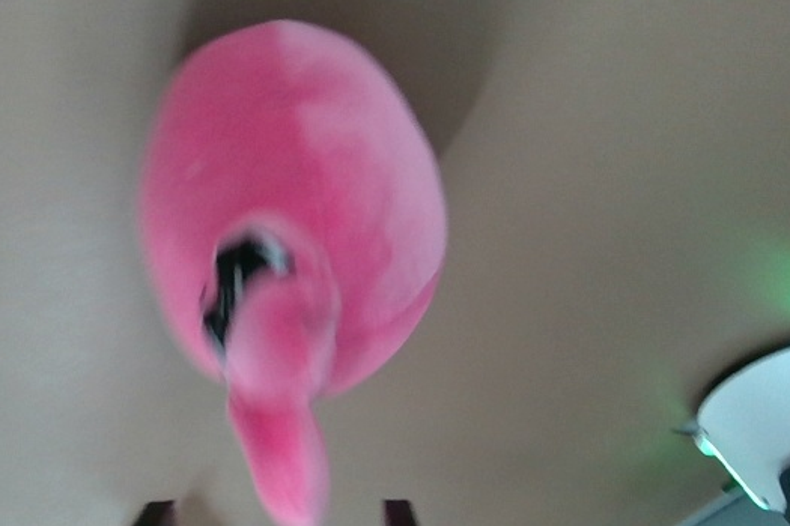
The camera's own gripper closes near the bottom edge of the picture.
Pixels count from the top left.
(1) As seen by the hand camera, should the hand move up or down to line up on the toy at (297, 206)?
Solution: That's a move up.
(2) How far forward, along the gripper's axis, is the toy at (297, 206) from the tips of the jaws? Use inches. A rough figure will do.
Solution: 2 in.
